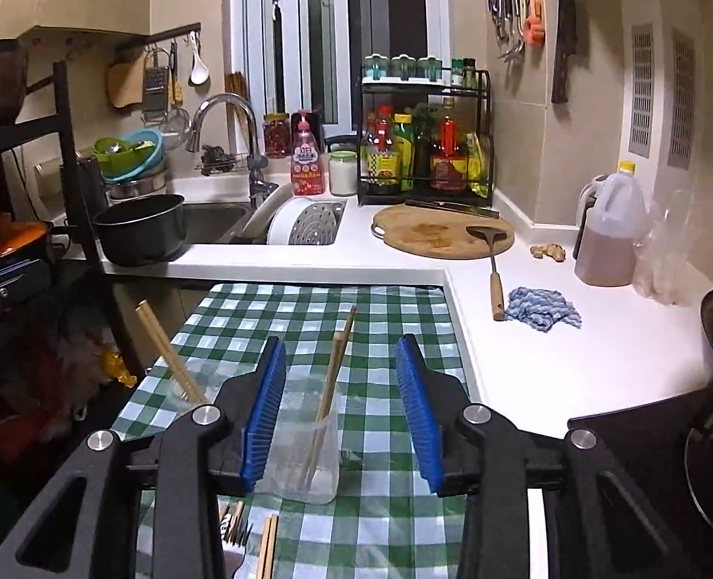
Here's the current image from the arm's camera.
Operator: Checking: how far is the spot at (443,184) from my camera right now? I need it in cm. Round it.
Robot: Around 101 cm.
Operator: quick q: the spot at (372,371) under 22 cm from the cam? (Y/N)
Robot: N.
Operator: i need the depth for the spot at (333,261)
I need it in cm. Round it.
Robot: Around 73 cm.
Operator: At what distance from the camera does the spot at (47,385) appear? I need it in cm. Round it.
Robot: Around 61 cm.
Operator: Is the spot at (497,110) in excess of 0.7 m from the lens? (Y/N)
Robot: Y.
